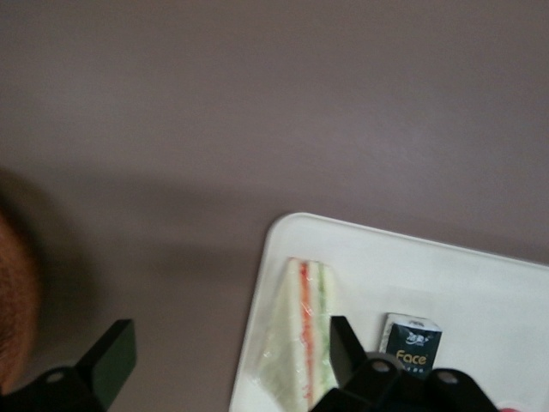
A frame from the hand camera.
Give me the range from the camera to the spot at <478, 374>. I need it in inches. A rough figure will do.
15
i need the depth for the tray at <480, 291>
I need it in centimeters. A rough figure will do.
37
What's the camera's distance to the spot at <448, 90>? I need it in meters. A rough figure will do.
0.34
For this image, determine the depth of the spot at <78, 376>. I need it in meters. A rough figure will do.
0.10
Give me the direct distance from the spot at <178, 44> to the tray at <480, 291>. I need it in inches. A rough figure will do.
16
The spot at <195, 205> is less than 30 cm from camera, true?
No
